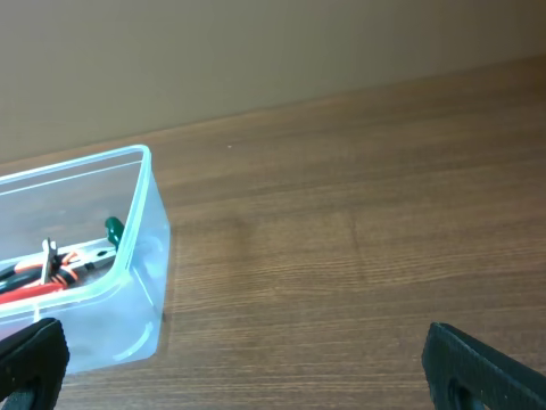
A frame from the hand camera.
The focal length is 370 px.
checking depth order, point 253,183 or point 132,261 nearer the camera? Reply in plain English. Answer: Point 132,261 is nearer.
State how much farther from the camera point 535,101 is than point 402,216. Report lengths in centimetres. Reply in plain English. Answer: Depth difference is 12.2 centimetres.
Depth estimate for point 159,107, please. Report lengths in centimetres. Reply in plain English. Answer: About 59.5 centimetres.
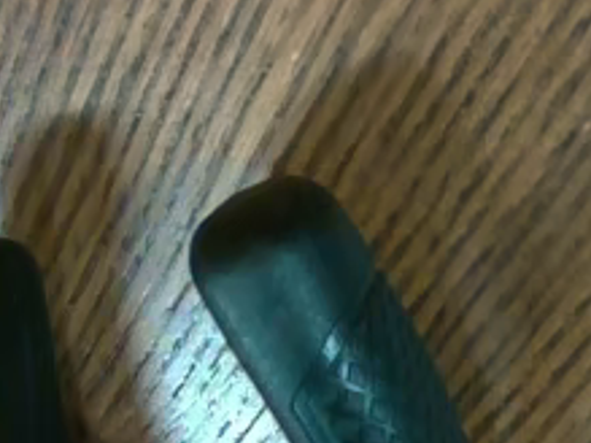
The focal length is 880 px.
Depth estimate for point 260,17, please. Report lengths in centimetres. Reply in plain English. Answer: About 8.0 centimetres.
